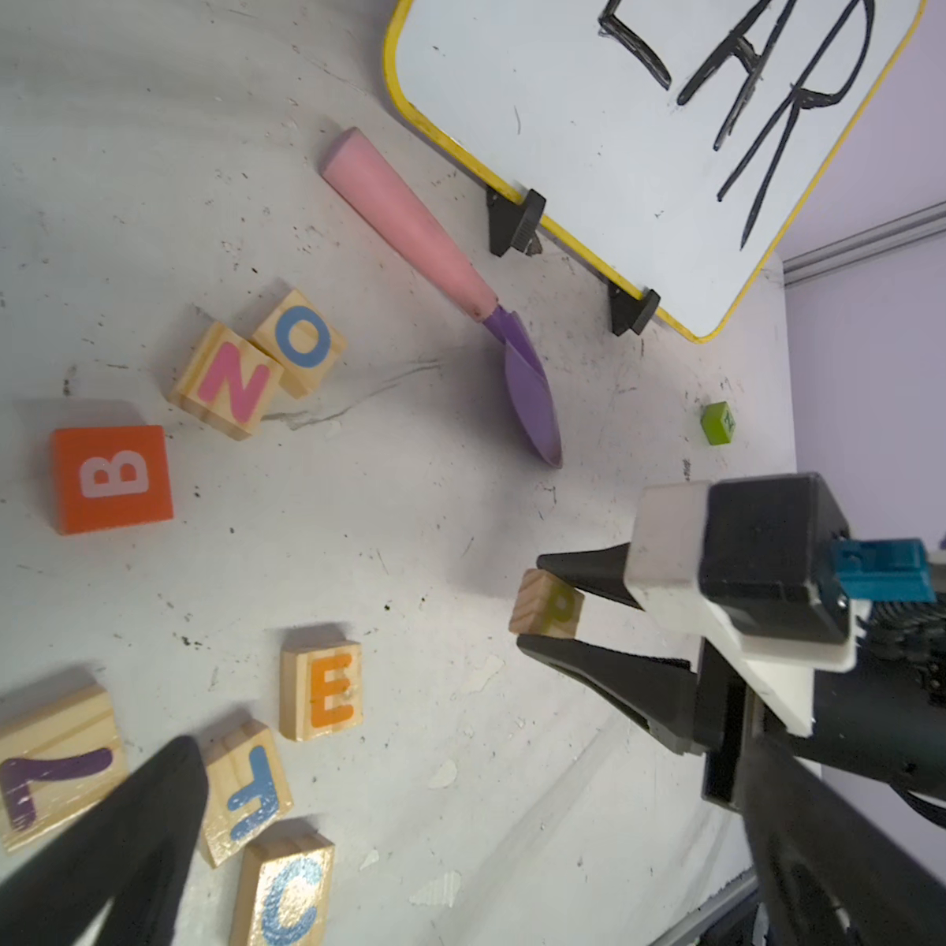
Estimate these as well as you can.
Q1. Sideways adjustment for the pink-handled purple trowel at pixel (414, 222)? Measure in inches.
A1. 1.2 left

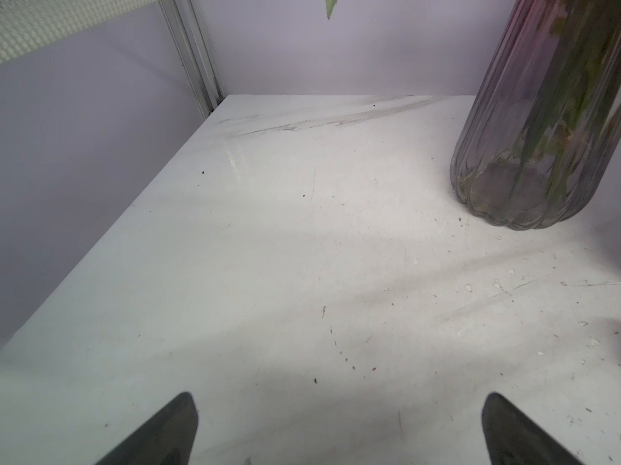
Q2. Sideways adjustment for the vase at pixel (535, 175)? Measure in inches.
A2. 5.2 right

